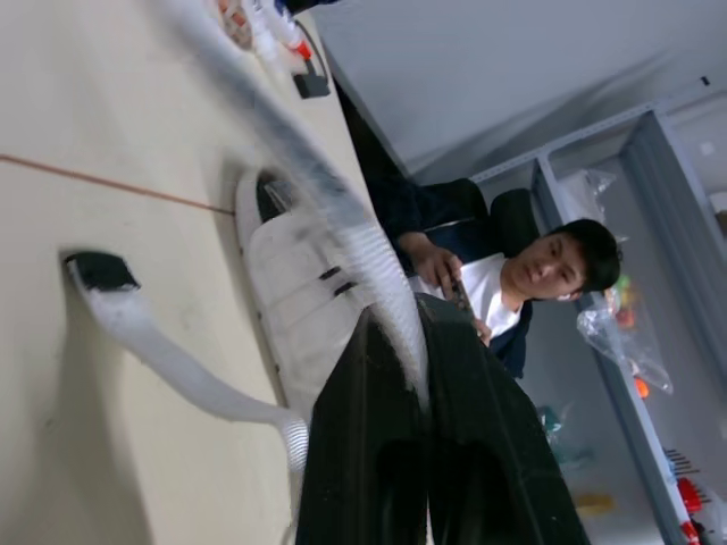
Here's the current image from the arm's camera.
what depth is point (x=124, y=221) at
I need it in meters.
0.186
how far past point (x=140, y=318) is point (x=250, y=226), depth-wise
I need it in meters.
0.105
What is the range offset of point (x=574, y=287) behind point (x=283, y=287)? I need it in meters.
0.762
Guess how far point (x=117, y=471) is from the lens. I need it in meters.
0.148
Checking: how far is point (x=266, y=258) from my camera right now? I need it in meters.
0.270
